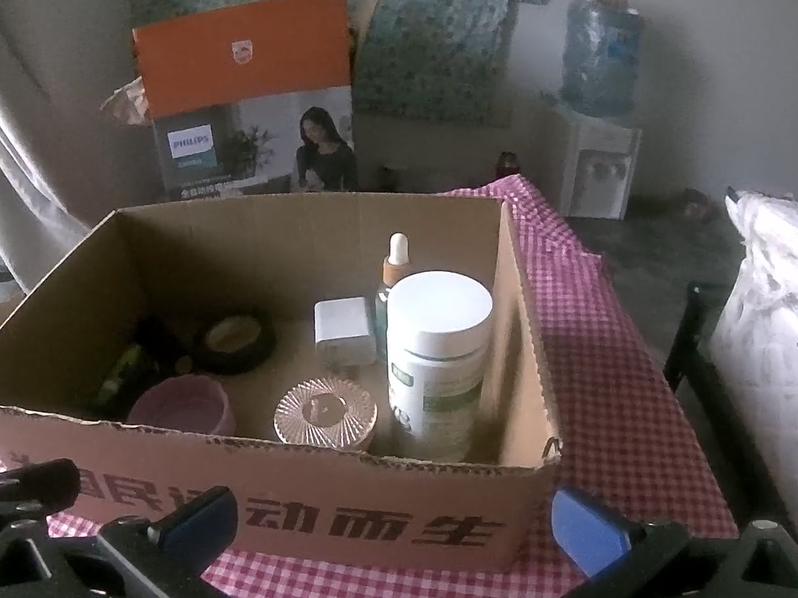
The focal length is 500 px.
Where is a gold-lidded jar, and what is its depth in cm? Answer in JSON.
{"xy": [328, 410], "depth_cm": 27.0}
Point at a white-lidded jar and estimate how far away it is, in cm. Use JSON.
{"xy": [438, 332], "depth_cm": 22.2}
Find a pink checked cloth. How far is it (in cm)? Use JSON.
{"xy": [632, 449], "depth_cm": 29.3}
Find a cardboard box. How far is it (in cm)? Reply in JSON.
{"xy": [196, 261], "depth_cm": 37.0}
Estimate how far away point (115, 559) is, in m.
0.071
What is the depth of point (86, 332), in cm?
31.5
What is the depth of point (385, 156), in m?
1.588
